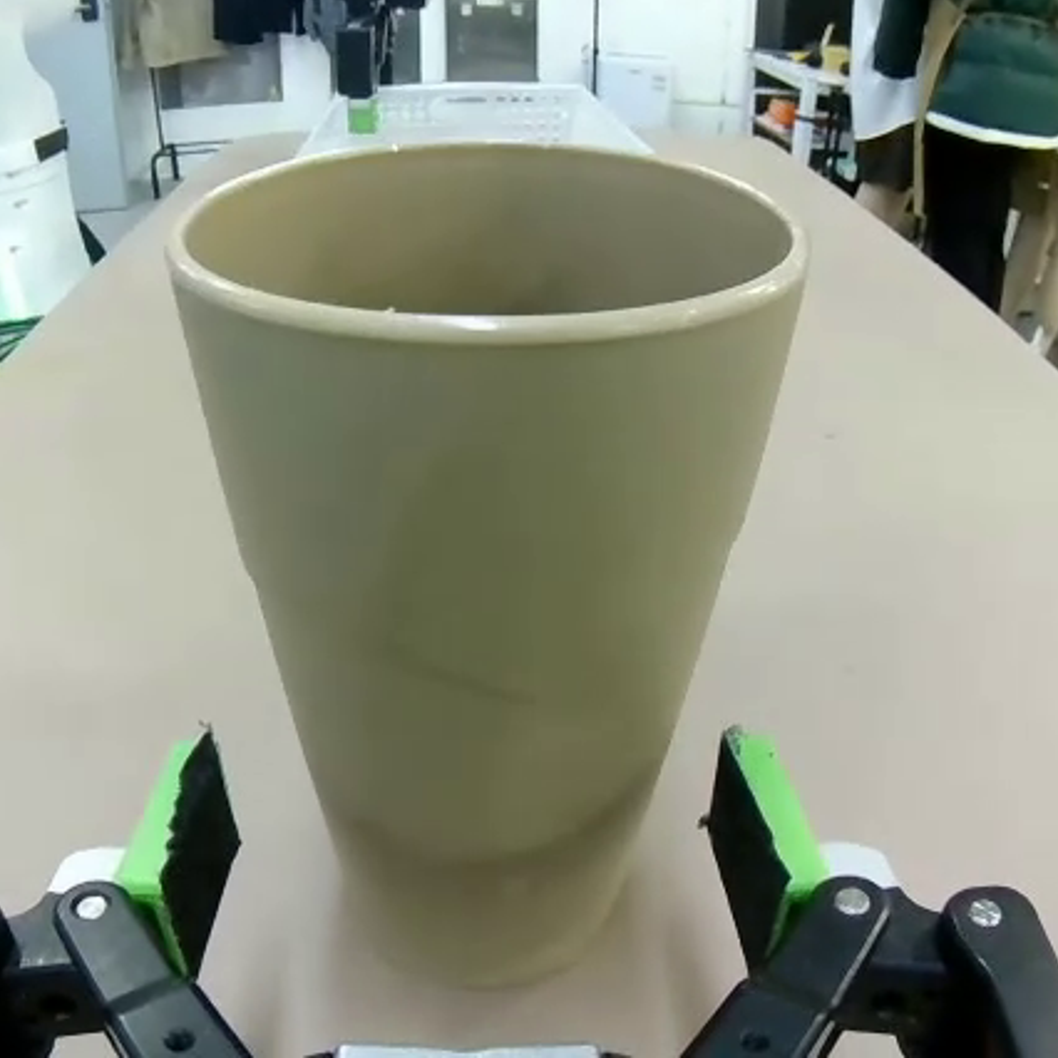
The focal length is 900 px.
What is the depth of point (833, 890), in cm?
9.4
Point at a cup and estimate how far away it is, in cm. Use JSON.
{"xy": [488, 512], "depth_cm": 9.8}
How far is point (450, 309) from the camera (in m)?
0.165
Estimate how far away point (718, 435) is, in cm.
10.4
